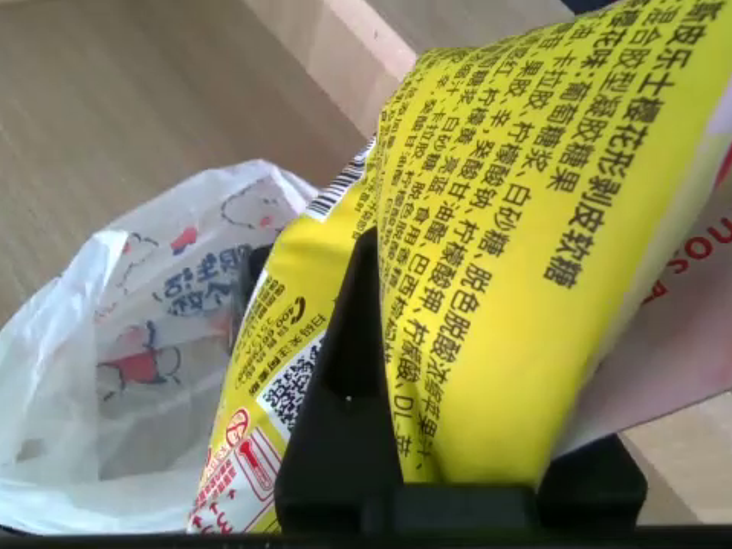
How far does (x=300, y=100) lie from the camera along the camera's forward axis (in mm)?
615

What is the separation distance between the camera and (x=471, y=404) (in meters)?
0.062

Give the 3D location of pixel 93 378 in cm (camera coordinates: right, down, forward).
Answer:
(-22.1, 8.4, 40.8)

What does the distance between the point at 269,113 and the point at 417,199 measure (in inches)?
22.16

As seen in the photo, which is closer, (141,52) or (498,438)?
(498,438)

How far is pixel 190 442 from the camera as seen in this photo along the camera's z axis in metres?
0.399

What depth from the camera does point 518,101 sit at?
7.1cm

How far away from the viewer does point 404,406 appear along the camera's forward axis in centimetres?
7.0

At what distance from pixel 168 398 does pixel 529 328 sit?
1.414ft

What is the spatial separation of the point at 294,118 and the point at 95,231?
26.2 centimetres

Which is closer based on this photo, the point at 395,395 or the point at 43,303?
the point at 395,395

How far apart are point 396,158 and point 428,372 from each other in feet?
0.136

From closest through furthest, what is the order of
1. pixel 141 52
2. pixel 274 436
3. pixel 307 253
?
pixel 274 436
pixel 307 253
pixel 141 52

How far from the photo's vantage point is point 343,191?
141 mm

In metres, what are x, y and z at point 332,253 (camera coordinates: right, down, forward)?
(-0.008, -0.006, 0.127)

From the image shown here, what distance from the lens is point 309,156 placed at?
0.588 metres

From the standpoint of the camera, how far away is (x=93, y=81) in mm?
538

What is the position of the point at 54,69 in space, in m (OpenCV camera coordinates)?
(-0.330, -0.218, 0.529)

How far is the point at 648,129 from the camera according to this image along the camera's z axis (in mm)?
53

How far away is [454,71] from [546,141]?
0.033 metres

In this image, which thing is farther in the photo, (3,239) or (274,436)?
(3,239)

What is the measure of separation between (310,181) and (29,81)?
0.994ft

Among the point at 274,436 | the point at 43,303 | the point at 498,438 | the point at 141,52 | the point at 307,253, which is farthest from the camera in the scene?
the point at 141,52
